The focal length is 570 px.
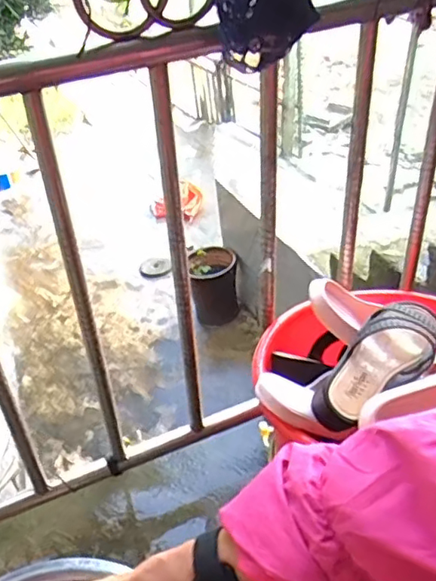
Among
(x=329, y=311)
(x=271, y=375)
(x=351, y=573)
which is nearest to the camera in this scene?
(x=351, y=573)

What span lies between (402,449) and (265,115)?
0.453 meters

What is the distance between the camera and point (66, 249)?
2.127ft

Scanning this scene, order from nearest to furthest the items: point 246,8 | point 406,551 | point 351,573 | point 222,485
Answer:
point 406,551
point 351,573
point 246,8
point 222,485

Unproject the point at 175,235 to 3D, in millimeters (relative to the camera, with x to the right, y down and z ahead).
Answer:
(-54, -70, 710)

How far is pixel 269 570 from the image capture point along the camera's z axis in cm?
36.8

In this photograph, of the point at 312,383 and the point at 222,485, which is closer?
the point at 312,383

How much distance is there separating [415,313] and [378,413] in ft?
0.632

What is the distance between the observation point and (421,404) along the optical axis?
25.56 inches

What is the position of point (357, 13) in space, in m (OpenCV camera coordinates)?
(0.155, -0.310, 0.628)

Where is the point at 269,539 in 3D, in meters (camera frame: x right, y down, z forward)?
(0.033, 0.162, 0.377)

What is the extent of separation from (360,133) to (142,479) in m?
0.697

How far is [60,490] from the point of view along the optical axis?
889 mm

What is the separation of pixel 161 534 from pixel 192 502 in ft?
0.242

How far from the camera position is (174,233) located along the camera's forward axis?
0.709 metres

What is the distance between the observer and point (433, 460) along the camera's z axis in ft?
1.061

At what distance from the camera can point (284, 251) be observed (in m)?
2.485

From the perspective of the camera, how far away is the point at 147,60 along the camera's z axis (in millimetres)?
561

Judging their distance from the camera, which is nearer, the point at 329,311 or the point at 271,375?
the point at 271,375

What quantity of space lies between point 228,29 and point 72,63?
156 millimetres

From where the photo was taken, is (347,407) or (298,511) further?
(347,407)

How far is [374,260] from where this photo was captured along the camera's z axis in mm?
2102

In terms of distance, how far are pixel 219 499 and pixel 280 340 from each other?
0.346 metres
